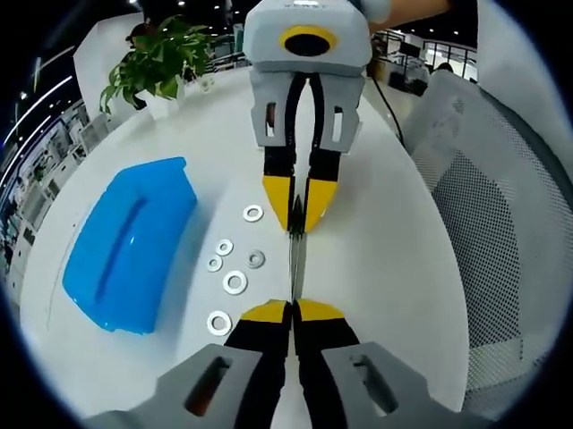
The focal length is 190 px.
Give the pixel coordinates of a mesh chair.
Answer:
[501,224]

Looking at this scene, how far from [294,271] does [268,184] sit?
2.70 inches

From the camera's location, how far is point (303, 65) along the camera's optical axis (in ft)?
0.306

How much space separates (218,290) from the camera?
0.428ft

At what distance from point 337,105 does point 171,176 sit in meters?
0.174

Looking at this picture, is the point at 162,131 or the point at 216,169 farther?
the point at 162,131

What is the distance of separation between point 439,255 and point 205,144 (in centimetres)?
35.4

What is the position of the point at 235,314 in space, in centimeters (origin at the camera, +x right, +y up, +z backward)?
(-4.0, -7.1, -11.9)

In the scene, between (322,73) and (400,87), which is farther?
(400,87)

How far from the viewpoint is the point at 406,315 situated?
0.353ft

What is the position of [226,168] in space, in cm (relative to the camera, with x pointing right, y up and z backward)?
(-8.1, 6.0, -22.7)

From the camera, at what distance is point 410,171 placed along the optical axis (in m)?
0.210

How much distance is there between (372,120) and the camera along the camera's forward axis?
31.3 cm

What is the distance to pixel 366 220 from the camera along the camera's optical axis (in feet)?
0.544

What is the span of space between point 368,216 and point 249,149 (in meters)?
0.183

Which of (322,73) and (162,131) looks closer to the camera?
(322,73)

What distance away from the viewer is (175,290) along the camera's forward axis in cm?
12.8

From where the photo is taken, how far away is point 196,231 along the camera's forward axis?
16.7cm
